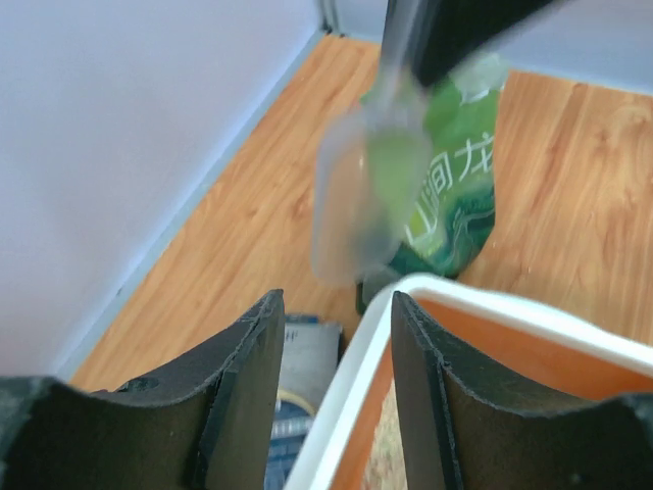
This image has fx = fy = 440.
[request] Which is nearest the camera out of pixel (381, 192) and pixel (564, 63)? Tell me briefly.
[reply] Comparing pixel (381, 192) with pixel (564, 63), the nearer to the camera is pixel (381, 192).
[request] Between pixel (564, 63) and pixel (393, 207), how far is it, in cm? Round it. Tell me briefly.
[reply] Pixel (393, 207) and pixel (564, 63) sit about 66 cm from each other.
[request] Okay, pixel (341, 339) versus pixel (255, 69): which one's closer to the camera? Tell me briefly.
[reply] Weighing pixel (341, 339) against pixel (255, 69) for camera distance, the nearer is pixel (341, 339).
[request] Who's farther from the camera here, pixel (393, 207) or pixel (219, 91)? Tell me briefly.
[reply] Of pixel (393, 207) and pixel (219, 91), the camera is farther from pixel (219, 91).
[request] the depth at pixel (220, 342), in cm? Round it. Tell me briefly.
[reply] In this image, the depth of pixel (220, 342) is roughly 10 cm.
[request] Could you tell me how far apart pixel (341, 339) and pixel (220, 342) really are, in cm? Round it. Tell me briefly.
[reply] The actual distance between pixel (341, 339) and pixel (220, 342) is close to 41 cm.
